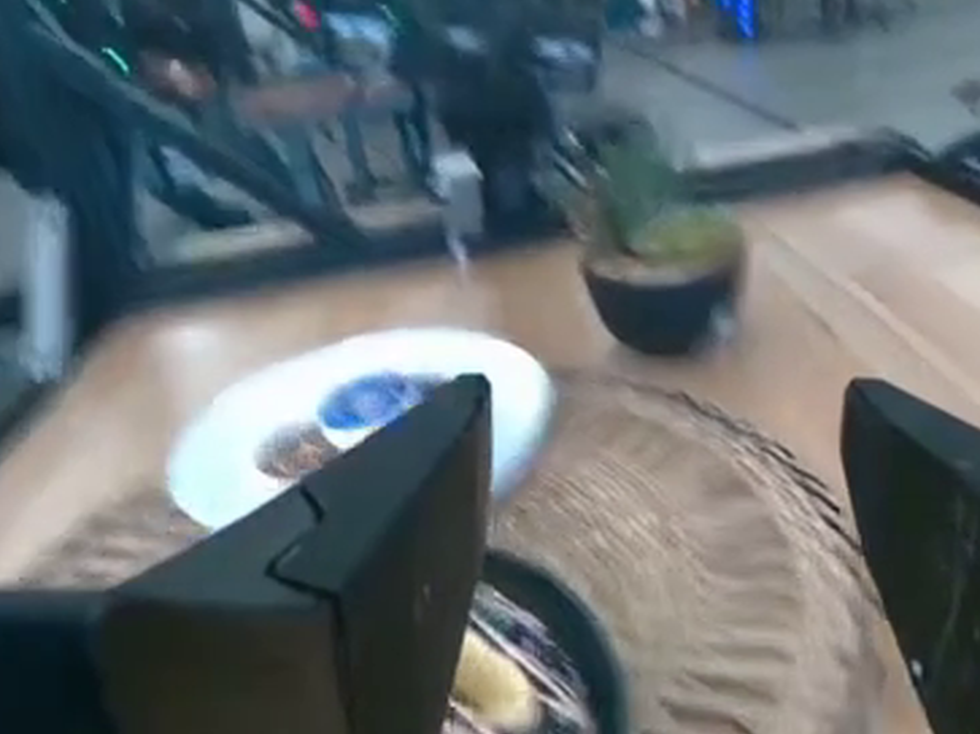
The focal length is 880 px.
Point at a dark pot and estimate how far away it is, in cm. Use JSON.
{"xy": [662, 314], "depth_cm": 51.6}
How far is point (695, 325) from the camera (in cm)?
52.0
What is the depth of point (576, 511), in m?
0.40
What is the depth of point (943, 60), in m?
4.46
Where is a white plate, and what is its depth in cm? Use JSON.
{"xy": [217, 484], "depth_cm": 42.9}
